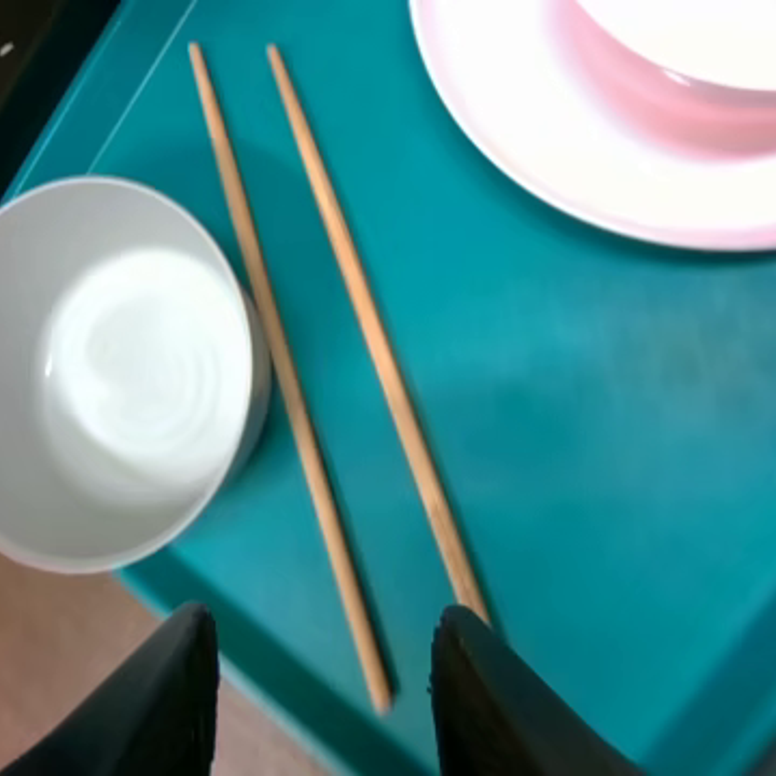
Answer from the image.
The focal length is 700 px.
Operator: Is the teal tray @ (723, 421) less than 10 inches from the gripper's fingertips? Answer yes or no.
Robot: Yes.
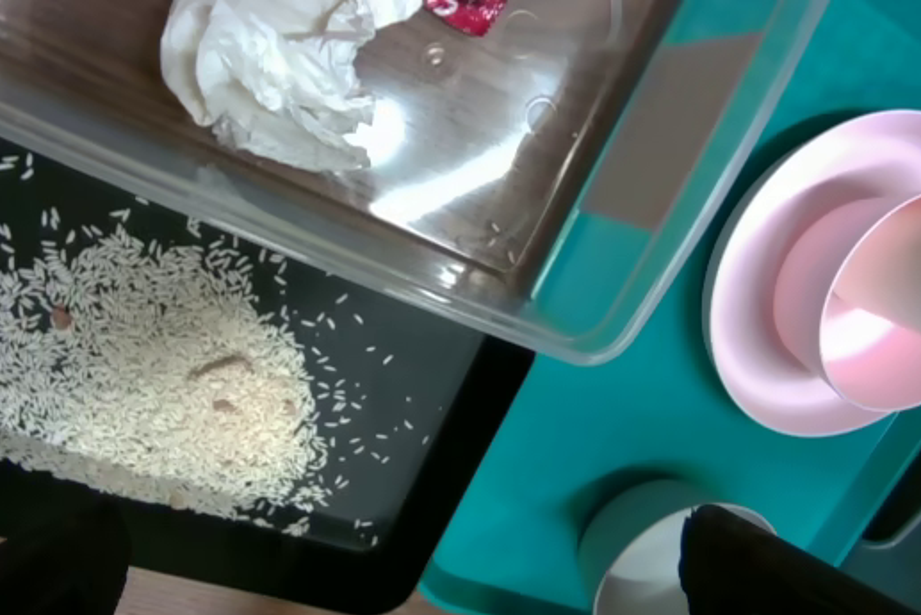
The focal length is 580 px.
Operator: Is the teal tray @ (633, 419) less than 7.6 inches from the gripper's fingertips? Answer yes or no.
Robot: No.
